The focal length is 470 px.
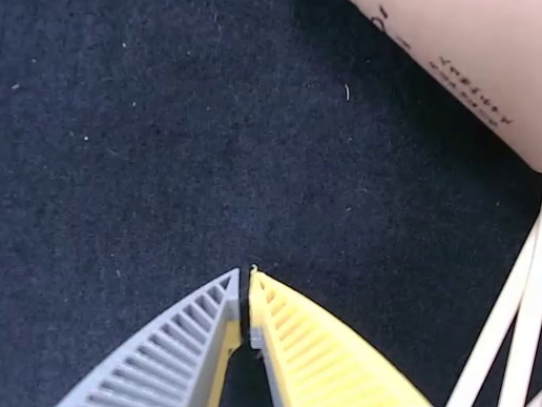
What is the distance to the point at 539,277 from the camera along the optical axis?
0.475 ft

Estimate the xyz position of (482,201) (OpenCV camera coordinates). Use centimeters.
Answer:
(6.7, -0.1, 15.0)

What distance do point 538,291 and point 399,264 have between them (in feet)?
0.139

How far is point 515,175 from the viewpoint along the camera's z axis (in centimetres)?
15.4

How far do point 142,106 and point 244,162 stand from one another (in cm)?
4.1

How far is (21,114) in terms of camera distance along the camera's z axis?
0.556 ft

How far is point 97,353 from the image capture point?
0.510 ft

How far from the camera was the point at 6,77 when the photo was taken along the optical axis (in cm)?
17.2

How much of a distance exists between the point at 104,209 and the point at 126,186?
11 millimetres

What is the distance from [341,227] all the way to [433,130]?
0.045 metres

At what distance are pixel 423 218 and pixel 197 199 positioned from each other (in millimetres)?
75

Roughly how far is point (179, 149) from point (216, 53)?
0.037 meters

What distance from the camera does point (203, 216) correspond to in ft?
0.524

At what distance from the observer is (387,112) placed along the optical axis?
0.530 feet

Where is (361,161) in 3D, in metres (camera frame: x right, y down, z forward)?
(0.031, -0.014, 0.159)

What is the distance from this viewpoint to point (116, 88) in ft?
0.555

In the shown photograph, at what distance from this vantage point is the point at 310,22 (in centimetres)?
16.9

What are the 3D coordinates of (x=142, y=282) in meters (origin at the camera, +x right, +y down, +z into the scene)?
(-0.043, 0.026, 0.158)
